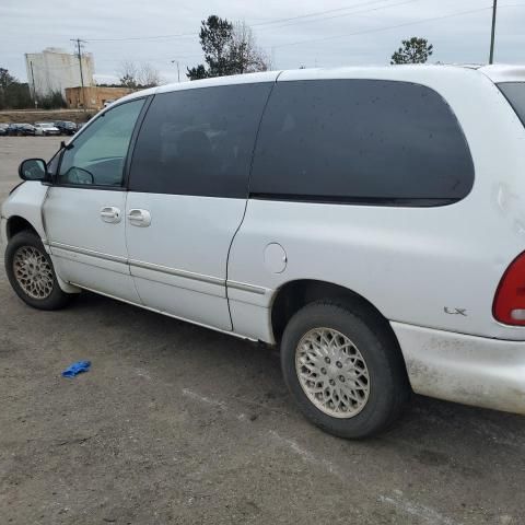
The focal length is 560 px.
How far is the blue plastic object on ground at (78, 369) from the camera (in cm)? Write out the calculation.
Endpoints: (61, 374), (90, 362)
Real size ≈ 21.2 cm
Size in the image = sqrt((90 - 61)^2 + (374 - 362)^2) = 31 px
Depth = focal length * real size / size in the image = 560 * 21.2 / 31 = 383.0 cm
